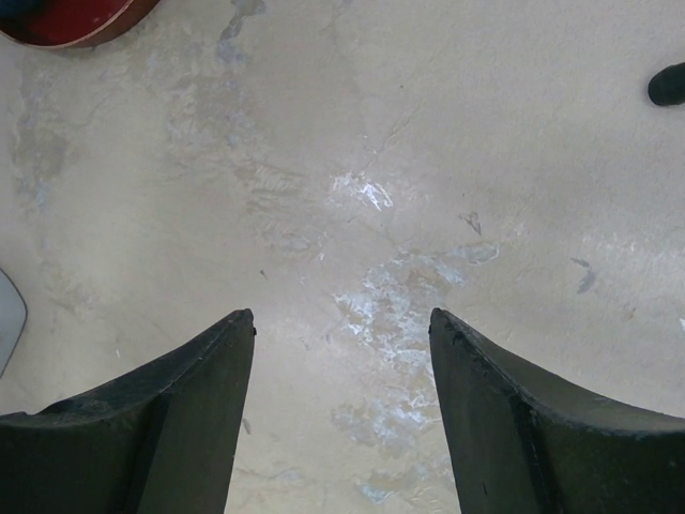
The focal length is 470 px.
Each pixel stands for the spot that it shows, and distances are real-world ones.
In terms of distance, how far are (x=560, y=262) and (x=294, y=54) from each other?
0.225 m

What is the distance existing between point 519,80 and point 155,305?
328 mm

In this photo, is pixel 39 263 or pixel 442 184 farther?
pixel 39 263

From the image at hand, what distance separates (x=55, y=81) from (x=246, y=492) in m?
0.406

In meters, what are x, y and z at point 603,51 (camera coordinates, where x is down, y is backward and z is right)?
(-0.112, -0.254, 0.143)

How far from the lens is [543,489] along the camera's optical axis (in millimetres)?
70

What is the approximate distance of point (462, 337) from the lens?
115 millimetres

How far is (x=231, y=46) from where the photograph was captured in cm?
34.9

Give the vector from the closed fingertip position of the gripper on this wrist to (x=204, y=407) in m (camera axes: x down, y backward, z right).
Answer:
(0.002, 0.055, -0.026)

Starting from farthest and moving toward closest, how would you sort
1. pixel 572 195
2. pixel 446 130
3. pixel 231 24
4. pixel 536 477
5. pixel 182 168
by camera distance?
1. pixel 182 168
2. pixel 231 24
3. pixel 446 130
4. pixel 572 195
5. pixel 536 477

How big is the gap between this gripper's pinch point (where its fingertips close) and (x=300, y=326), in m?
0.199

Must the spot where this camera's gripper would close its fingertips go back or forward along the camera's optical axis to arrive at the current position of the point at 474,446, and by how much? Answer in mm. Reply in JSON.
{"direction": "back", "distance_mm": 45}

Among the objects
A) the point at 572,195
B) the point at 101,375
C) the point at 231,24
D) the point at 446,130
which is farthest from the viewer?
the point at 101,375

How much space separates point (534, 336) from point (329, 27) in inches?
9.56

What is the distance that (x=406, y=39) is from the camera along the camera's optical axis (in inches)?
11.68

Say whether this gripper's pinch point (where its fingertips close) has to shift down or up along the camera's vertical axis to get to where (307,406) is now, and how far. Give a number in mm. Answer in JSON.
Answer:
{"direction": "down", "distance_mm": 84}

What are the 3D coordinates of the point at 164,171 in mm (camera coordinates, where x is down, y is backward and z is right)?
(-70, -385, -147)

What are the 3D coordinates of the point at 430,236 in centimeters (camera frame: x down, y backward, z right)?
(-1.3, -30.0, 5.7)

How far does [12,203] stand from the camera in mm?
469

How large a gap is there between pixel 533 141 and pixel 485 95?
40mm

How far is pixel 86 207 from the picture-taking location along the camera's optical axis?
42.5 cm

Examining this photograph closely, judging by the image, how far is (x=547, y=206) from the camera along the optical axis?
271 millimetres

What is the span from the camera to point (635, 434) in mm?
49

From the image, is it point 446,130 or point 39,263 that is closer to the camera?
point 446,130

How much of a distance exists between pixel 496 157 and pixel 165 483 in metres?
0.259

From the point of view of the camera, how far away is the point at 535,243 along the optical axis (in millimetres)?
275

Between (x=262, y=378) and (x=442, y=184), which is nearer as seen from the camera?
(x=442, y=184)
